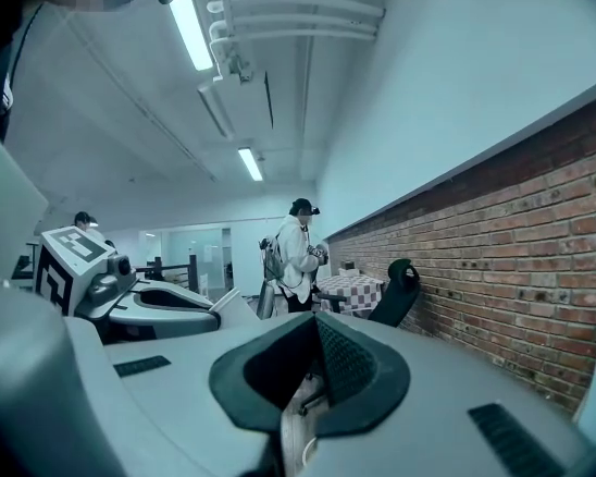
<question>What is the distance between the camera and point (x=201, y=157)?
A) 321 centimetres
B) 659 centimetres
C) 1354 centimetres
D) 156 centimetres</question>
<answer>A) 321 centimetres</answer>
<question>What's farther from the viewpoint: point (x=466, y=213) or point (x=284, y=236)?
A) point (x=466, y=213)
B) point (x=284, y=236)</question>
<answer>B) point (x=284, y=236)</answer>
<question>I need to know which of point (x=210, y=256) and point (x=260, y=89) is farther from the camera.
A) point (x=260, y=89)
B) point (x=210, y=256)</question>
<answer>B) point (x=210, y=256)</answer>
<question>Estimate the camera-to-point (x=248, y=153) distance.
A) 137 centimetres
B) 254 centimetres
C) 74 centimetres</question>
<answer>B) 254 centimetres</answer>
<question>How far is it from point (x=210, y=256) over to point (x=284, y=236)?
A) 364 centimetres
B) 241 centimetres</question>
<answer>A) 364 centimetres</answer>
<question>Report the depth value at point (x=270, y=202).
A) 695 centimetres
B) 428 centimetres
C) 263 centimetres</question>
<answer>B) 428 centimetres</answer>
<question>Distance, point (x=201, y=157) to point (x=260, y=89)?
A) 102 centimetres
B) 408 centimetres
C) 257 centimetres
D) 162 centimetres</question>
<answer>C) 257 centimetres</answer>
